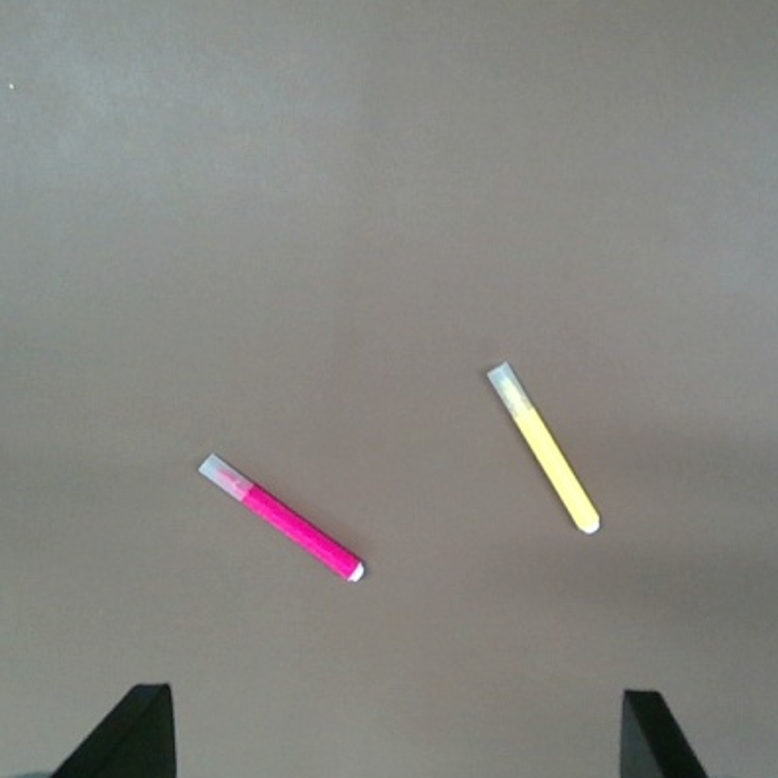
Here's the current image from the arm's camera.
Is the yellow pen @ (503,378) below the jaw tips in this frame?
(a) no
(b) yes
(a) no
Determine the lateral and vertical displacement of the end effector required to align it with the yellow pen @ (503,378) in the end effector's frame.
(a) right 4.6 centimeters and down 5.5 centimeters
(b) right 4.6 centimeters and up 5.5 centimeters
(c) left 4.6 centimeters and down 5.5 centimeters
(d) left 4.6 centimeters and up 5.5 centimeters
(b) right 4.6 centimeters and up 5.5 centimeters
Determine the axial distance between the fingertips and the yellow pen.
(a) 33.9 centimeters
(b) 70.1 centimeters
(a) 33.9 centimeters
